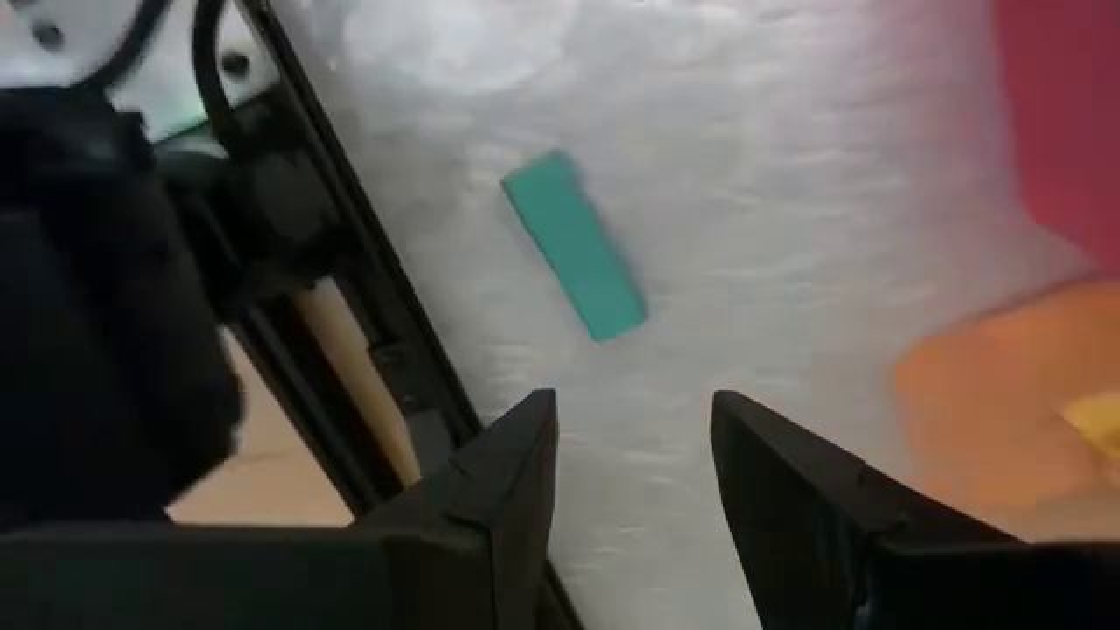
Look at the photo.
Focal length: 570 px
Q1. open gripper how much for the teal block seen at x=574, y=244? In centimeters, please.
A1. 2.6

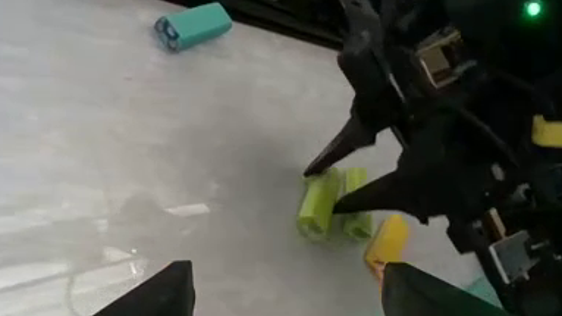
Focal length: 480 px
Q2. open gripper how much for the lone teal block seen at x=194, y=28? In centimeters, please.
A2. 2.6

